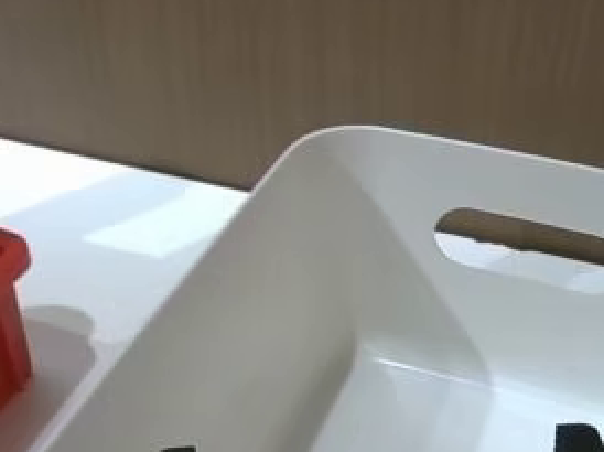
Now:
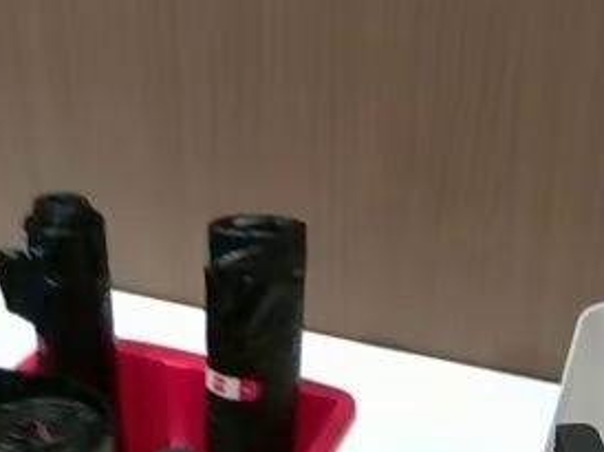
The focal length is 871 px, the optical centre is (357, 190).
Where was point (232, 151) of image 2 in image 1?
out of view
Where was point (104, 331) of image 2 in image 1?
out of view
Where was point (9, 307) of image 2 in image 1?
out of view
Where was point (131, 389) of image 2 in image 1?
out of view
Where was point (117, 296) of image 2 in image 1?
out of view
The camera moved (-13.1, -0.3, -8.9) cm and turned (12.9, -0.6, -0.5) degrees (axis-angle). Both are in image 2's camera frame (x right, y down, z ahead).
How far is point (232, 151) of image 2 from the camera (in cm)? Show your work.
Same point in image 1: out of view, so can't triangulate
Estimated depth ≈ 59.9 cm
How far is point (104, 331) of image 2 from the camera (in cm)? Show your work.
Same point in image 1: out of view, so can't triangulate
Estimated depth ≈ 43.4 cm
